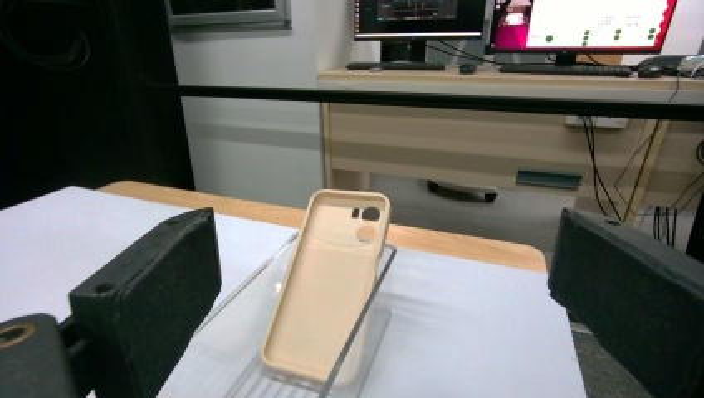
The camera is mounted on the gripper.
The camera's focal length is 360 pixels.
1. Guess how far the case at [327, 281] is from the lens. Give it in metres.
0.31m
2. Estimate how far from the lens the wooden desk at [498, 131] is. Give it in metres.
1.32m
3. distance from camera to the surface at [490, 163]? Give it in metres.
1.39m
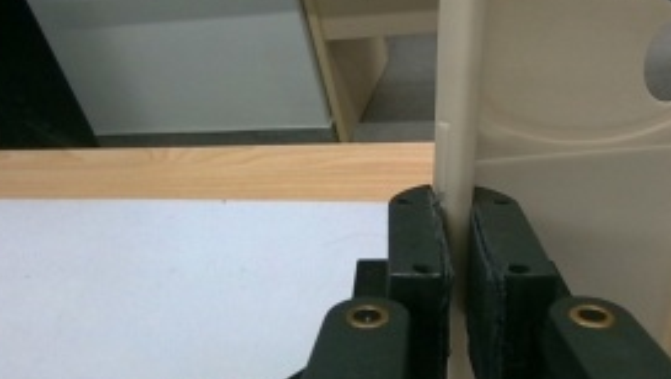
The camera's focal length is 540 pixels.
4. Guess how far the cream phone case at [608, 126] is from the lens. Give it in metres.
0.09m
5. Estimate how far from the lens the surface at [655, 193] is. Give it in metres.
0.10m
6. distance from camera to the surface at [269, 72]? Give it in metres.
1.49m
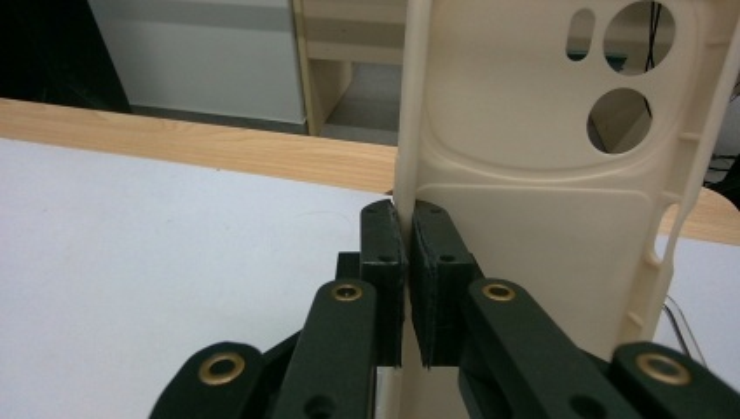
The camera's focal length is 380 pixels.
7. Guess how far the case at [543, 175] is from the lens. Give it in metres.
0.09m
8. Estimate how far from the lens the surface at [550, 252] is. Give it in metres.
0.10m
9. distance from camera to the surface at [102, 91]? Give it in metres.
1.27m
